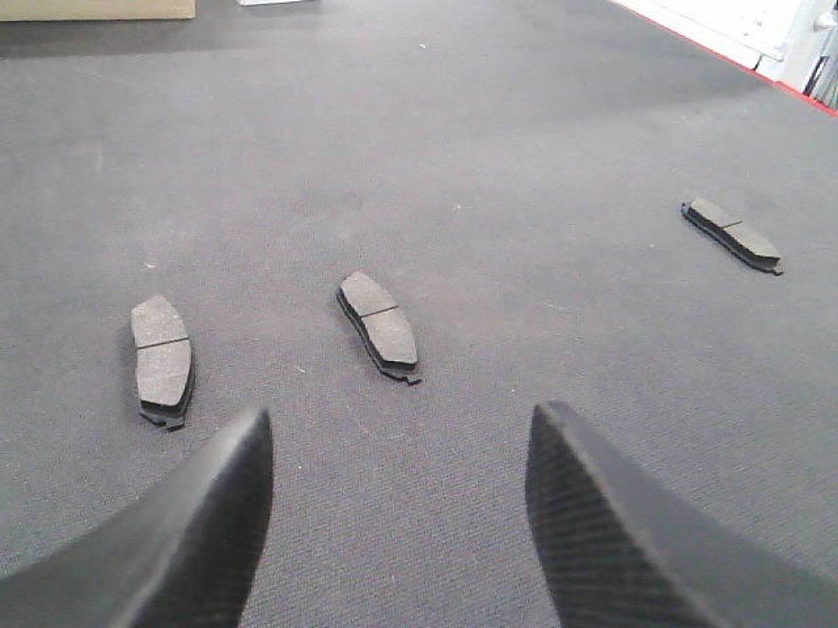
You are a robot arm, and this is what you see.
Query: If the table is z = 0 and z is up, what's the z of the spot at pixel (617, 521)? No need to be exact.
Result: Its height is 255 mm.
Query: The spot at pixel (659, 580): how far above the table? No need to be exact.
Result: Its height is 261 mm.
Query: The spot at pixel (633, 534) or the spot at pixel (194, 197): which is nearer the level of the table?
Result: It's the spot at pixel (194, 197).
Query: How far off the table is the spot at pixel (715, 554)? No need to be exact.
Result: Its height is 259 mm.
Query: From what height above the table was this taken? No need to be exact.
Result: The camera is at 328 mm.
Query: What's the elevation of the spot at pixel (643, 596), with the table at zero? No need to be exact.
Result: It's 257 mm up.
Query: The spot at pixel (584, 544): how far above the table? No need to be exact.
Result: It's 243 mm up.
